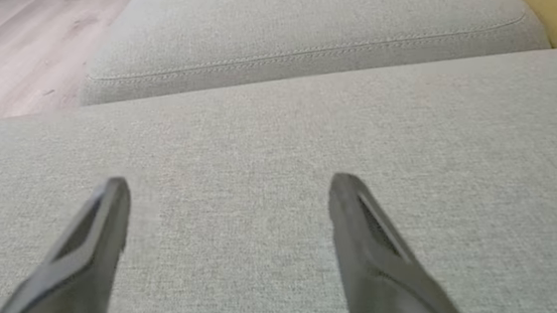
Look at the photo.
Q1. Which is farther out, the point at (95, 164) or the point at (461, 50)?
A1. the point at (461, 50)

Q2. Figure out whether the point at (450, 24) or the point at (85, 141) is nearer the camera.
A2. the point at (85, 141)

Q3. What's the camera's distance to the point at (225, 231)?
A3. 0.239 m

Q4. How far apart are the point at (461, 50) and the point at (450, 24) in real space, point to point?
A4. 0.031 m

Q5. Camera-to-point at (331, 33) range?
A5. 0.557 m

